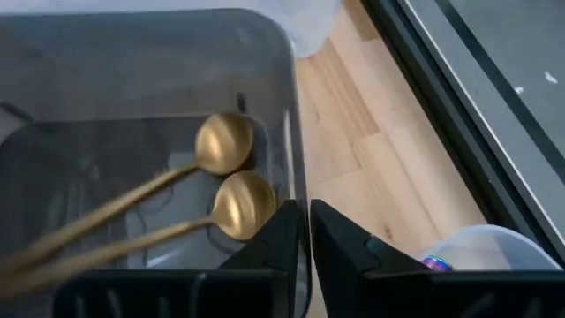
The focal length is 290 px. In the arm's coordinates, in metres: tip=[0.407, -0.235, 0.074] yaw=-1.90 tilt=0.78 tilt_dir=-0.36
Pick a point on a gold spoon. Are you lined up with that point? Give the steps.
Gold spoon: at (224, 136)
Spot straight below the gripper: (294, 238)
Error right in the picture ≈ -0.041 m
Error up in the picture ≈ 0.053 m
Picture right, in the arm's axes = (cos(yaw), sin(yaw)) = (cos(-1.90), sin(-1.90)) = (-0.323, -0.946)
Picture up, in the arm's axes = (-sin(yaw), cos(yaw)) = (0.946, -0.323)
Move = error right × picture right + error up × picture up = -0.041 × (-0.323, -0.946) + 0.053 × (0.946, -0.323) = (0.063, 0.022) m
Goal = tip + move = (0.407, -0.235) + (0.063, 0.022) = (0.470, -0.213) m
Distance to move = √(0.063² + 0.022²) = 0.067 m
Lined up (within 0.02 m)? 0.067 ≥ 0.02, so no
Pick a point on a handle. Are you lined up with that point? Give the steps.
Handle: at (51, 242)
Spot straight below the gripper: (294, 238)
Error right in the picture ≈ -0.141 m
Error up in the picture ≈ -0.004 m
Picture right, in the arm's axes = (cos(yaw), sin(yaw)) = (cos(-1.90), sin(-1.90)) = (-0.323, -0.946)
Picture up, in the arm's axes = (-sin(yaw), cos(yaw)) = (0.946, -0.323)
Move = error right × picture right + error up × picture up = -0.141 × (-0.323, -0.946) + (-0.004) × (0.946, -0.323) = (0.042, 0.135) m
Goal = tip + move = (0.407, -0.235) + (0.042, 0.135) = (0.449, -0.100) m
Distance to move = √(0.042² + 0.135²) = 0.141 m
Lined up (within 0.02 m)? 0.141 ≥ 0.02, so no
